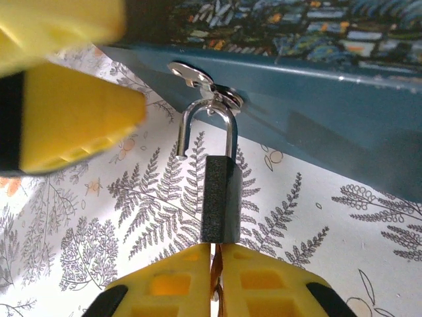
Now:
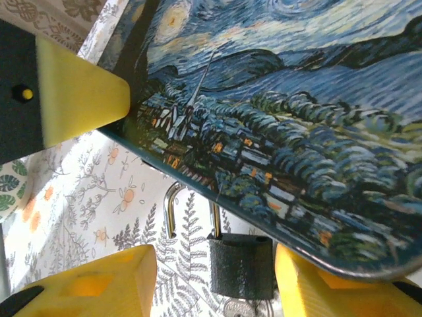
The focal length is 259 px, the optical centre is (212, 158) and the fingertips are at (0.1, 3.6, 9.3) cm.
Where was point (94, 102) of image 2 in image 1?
out of view
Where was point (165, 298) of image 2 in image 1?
[166, 235]
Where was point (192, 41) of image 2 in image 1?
out of view
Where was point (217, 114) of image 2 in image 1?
out of view
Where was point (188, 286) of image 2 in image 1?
[194, 220]
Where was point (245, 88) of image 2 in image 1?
out of view
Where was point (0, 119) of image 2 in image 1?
out of view
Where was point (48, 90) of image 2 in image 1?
out of view
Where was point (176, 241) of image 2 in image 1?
[182, 178]
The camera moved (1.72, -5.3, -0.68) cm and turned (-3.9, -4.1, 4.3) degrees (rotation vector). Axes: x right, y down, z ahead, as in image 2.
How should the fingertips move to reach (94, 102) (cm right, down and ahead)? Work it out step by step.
Match in image 1: out of view, so can't triangulate
Depth: about 9.6 cm
Right of the camera = (x - centre x) * depth / focal length = (94 - 212) * 9.6 / 259 = -4.4 cm
Down from the camera = (y - centre y) * depth / focal length = (102 - 158) * 9.6 / 259 = -2.1 cm
Offset = (right, down, depth) - fingertips = (-4.4, -2.1, 9.6) - (0.1, 3.6, 9.3) = (-4.5, -5.7, 0.3) cm
Between the fingers? no
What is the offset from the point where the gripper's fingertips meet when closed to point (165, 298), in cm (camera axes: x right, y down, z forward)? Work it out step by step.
Match in image 1: (166, 235)
Lens distortion: small
Corrected for the turn = (166, 235) rotated by (3.9, 4.1, -4.3) degrees = (191, 218)
Shift in y = 218 - 298 = -80 px
Pixels from centre = 218 - 158 = 60 px
Depth = (focal length * move down - pixels from centre * move ahead) / shift = (259 * (-5.3) - 60 * (-0.68)) / (-80) = (-1372.7 - (-40.8)) / (-80) = -1331.9 / (-80) = 16.6 cm
Right of the camera: about -3.1 cm
Down from the camera: about 9.1 cm
Offset = (right, down, depth) - fingertips = (-3.1, 9.1, 16.6) - (0.1, 3.6, 9.3) = (-3.2, 5.5, 7.3) cm
Between the fingers? no
